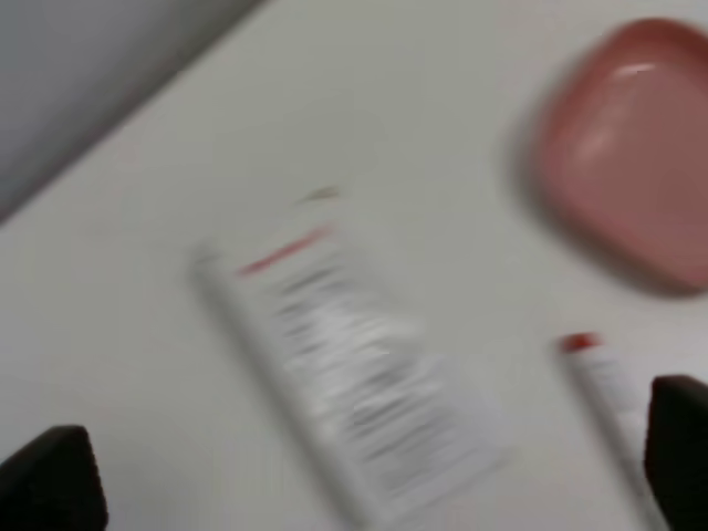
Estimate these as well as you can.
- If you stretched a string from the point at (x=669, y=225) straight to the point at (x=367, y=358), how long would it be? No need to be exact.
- 18 cm
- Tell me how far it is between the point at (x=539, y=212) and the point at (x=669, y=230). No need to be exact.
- 7 cm
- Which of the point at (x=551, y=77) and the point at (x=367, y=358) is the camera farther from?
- the point at (x=551, y=77)
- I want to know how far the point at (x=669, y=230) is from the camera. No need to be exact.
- 37 cm
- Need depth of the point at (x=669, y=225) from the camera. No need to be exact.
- 37 cm
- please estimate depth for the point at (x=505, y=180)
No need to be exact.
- 38 cm
